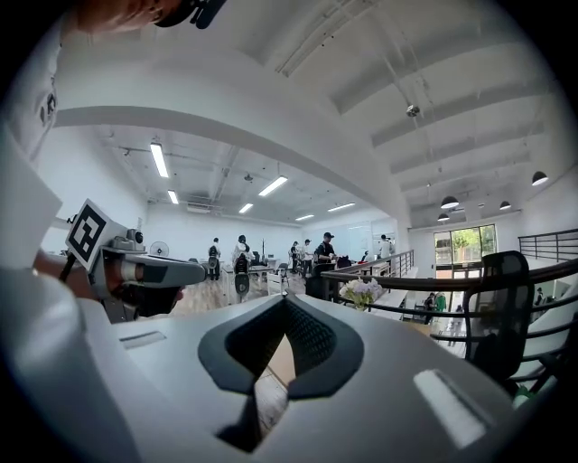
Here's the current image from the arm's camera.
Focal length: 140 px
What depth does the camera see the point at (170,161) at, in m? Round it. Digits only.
2.7
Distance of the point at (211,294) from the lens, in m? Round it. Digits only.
3.2
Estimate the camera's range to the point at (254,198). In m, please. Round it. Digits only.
5.7
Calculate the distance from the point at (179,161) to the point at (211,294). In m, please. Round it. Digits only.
3.7
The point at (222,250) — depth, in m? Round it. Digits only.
5.4
